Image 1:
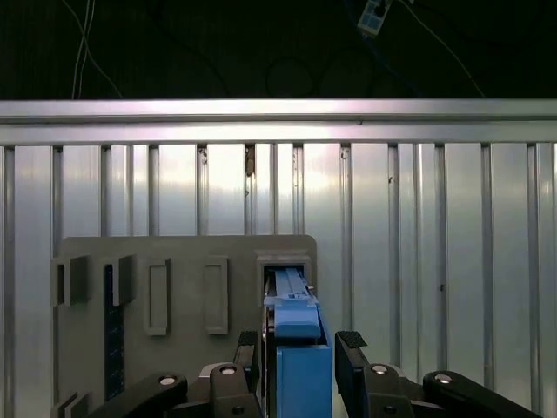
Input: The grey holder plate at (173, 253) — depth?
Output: 27.6 centimeters
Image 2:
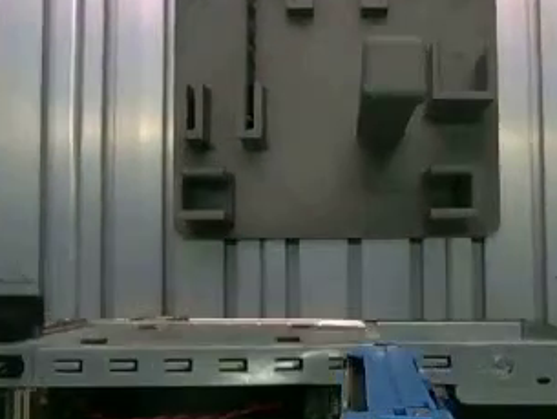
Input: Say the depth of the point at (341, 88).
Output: 46.8 centimeters
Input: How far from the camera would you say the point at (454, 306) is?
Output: 45.6 centimeters
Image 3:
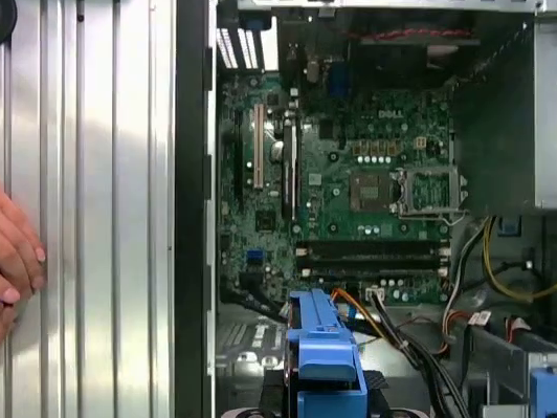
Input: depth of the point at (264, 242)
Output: 43.6 centimeters
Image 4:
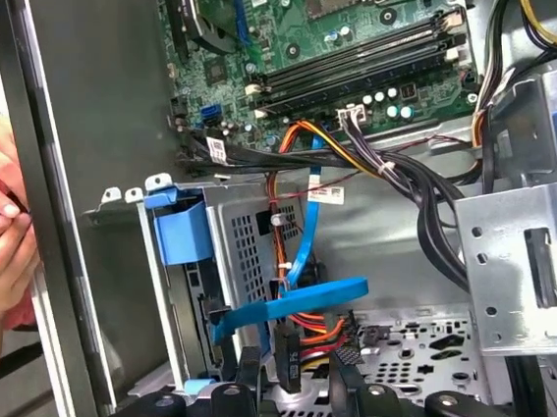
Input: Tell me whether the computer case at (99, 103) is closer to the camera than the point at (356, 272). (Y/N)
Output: Y
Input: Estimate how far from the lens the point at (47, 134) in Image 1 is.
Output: 28.6 centimeters
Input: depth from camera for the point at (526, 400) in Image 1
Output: 28.9 centimeters
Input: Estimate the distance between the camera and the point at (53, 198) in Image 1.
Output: 28.4 centimeters
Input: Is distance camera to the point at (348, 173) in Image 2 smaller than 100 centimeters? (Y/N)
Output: Y
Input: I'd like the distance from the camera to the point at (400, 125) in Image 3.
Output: 43.9 centimeters
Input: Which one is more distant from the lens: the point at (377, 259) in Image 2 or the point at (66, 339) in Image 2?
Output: the point at (377, 259) in Image 2
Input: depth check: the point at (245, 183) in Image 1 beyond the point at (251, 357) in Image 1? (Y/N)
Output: Y
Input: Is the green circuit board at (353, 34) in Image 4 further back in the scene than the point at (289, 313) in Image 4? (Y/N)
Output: Y
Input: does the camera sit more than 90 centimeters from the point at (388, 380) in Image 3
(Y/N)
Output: N
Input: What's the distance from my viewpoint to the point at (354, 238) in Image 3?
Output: 43.5 centimeters
